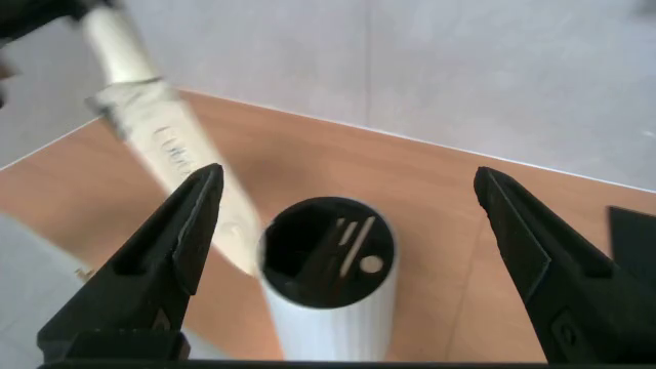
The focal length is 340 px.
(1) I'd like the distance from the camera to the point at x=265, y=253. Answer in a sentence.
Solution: The point at x=265, y=253 sits about 35.3 centimetres away.
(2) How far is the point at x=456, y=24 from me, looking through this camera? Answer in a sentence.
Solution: The camera is 57.3 centimetres from the point at x=456, y=24.
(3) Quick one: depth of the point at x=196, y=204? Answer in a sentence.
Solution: Its depth is about 10.5 centimetres.
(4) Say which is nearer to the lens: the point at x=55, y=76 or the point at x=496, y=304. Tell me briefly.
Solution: the point at x=496, y=304
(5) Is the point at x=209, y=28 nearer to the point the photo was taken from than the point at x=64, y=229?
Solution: nope
